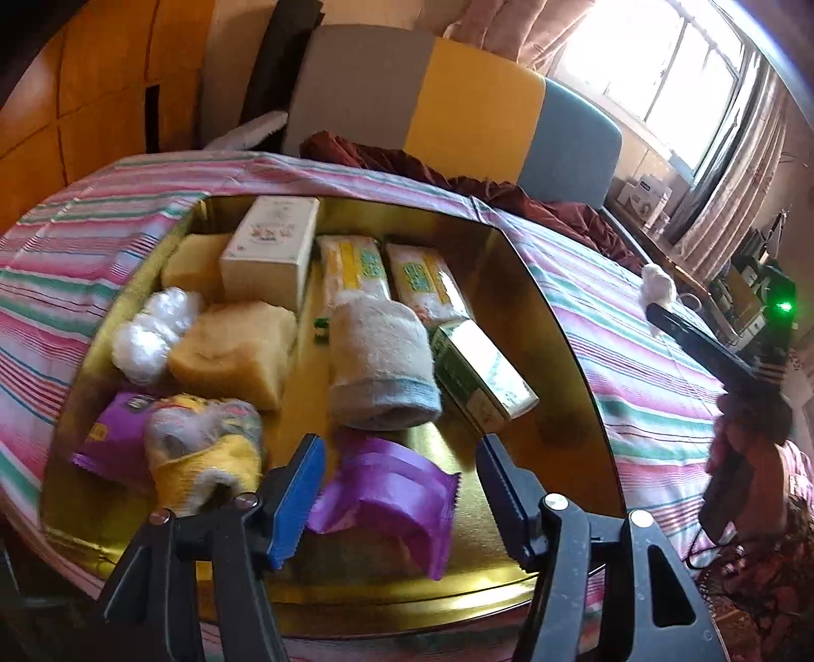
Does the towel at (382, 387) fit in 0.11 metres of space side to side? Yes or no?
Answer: Yes.
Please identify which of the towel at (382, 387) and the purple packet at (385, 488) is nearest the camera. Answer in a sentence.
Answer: Looking at the towel at (382, 387) and the purple packet at (385, 488), the camera sits closer to the purple packet.
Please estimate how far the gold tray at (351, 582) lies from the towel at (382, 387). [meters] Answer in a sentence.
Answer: The gold tray at (351, 582) and the towel at (382, 387) sit about 0.096 metres from each other.
